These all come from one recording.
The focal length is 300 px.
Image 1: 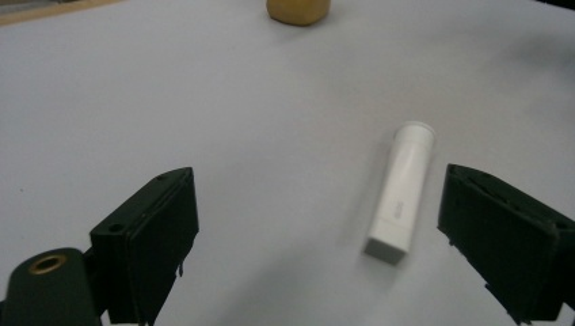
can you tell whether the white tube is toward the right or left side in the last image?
right

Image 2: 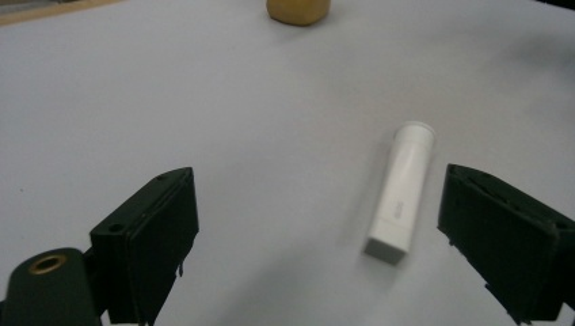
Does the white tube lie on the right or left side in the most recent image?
right

